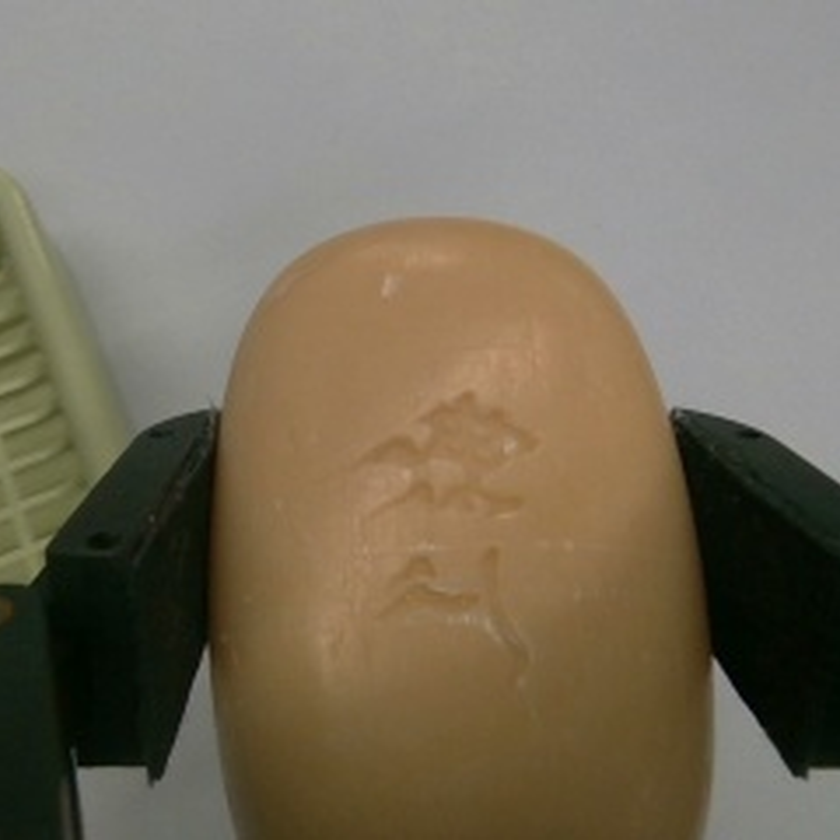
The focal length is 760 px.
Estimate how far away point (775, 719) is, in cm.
7.4
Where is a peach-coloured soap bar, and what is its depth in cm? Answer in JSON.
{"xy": [460, 635], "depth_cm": 7.0}
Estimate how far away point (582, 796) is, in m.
0.069
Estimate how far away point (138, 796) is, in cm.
14.4
